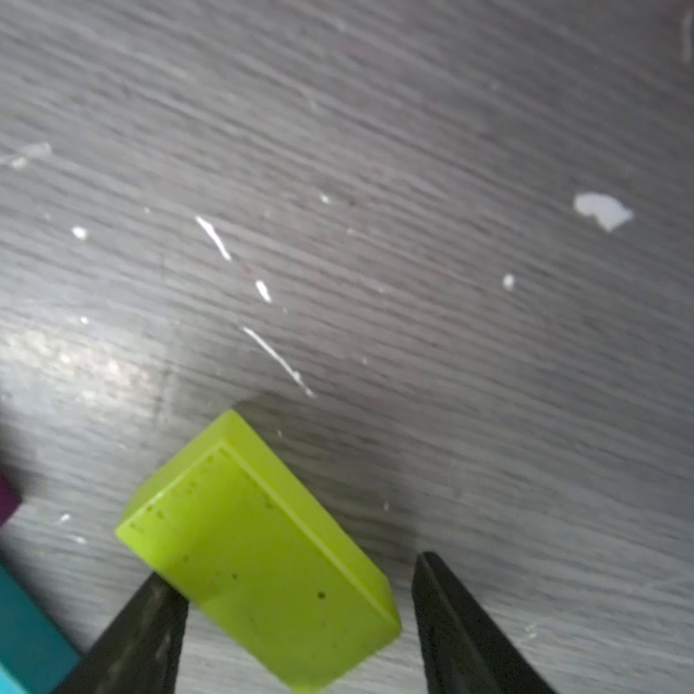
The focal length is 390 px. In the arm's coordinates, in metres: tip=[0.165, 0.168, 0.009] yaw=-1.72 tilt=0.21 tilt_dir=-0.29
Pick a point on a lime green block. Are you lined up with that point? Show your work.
Lime green block: at (225, 524)
Where the gripper would land: (310, 571)
Error right in the picture ≈ -0.017 m
Error up in the picture ≈ 0.024 m
Picture right, in the arm's axes = (cos(yaw), sin(yaw)) = (cos(-1.72), sin(-1.72)) = (-0.149, -0.989)
Picture up, in the arm's axes = (-sin(yaw), cos(yaw)) = (0.989, -0.149)
Move = error right × picture right + error up × picture up = -0.017 × (-0.149, -0.989) + 0.024 × (0.989, -0.149) = (0.026, 0.013) m
New position = tip + move = (0.165, 0.168) + (0.026, 0.013) = (0.191, 0.181) m
Distance to move = √(0.026² + 0.013²) = 0.029 m
Lined up (within 0.02 m)? 0.029 ≥ 0.02, so no
